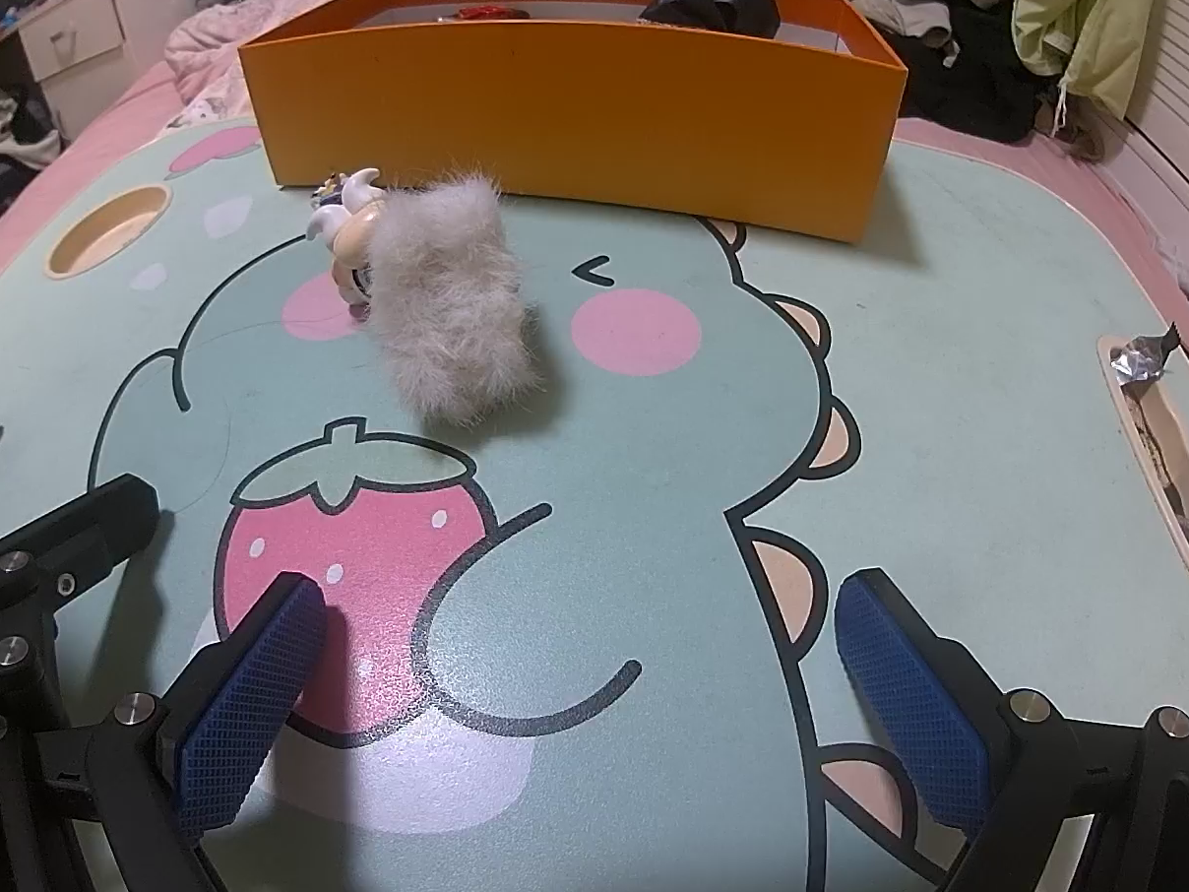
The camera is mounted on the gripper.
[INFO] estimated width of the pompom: 3.4 centimetres
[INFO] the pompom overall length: 5.6 centimetres
